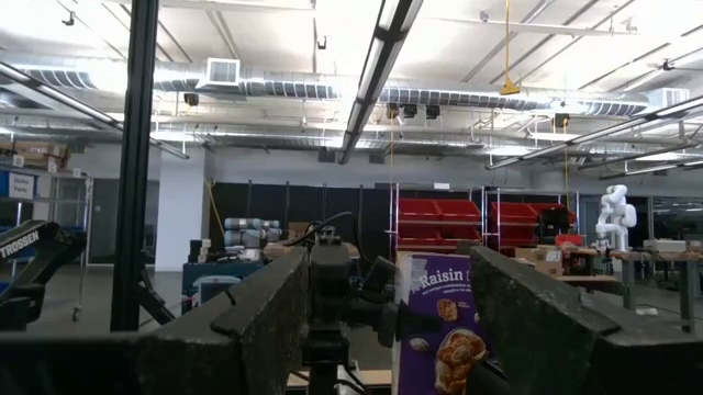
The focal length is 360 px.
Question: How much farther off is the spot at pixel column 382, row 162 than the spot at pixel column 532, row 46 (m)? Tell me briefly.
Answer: Close to 1.80 meters.

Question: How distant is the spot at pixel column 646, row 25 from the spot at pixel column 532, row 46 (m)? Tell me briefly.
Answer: approx 0.94 meters

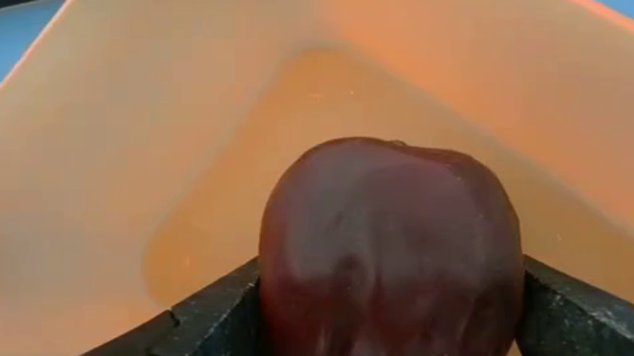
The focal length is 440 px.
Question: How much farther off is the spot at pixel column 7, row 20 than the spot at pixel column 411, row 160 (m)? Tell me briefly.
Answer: Close to 0.11 meters.

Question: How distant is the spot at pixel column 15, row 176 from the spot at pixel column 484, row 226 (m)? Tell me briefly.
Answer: approx 0.11 meters

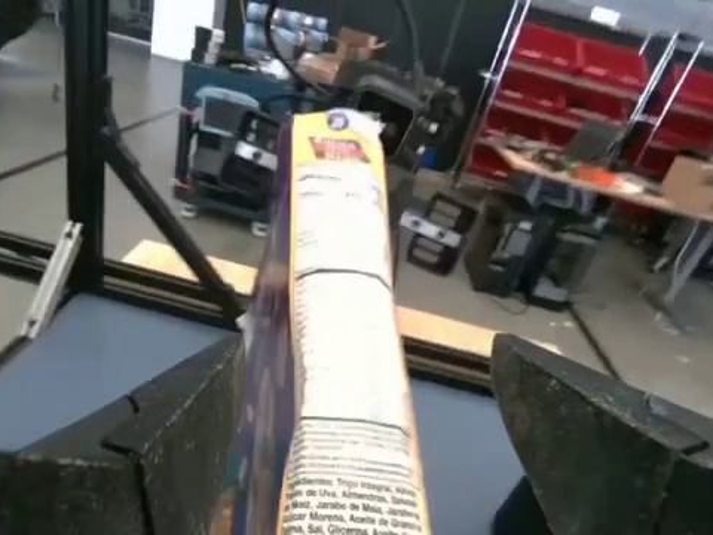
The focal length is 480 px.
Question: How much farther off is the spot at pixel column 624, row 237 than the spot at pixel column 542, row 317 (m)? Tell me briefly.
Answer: Close to 1.42 meters.

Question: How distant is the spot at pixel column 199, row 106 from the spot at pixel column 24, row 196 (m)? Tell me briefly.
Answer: approx 1.14 meters

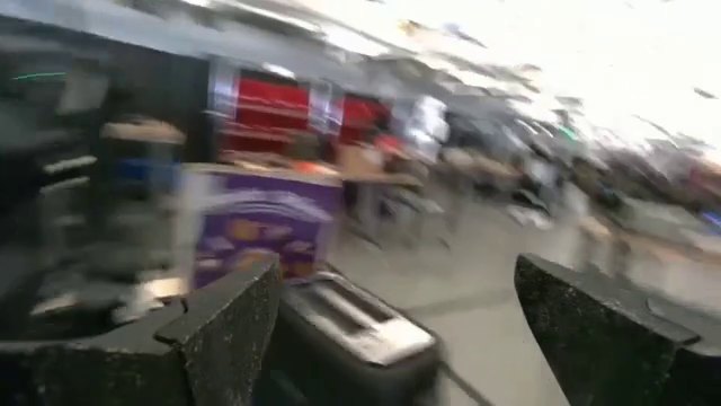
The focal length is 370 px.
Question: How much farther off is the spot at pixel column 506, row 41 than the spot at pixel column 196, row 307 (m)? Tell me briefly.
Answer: Close to 4.26 meters.

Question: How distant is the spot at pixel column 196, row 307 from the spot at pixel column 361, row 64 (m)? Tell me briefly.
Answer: approx 4.96 meters

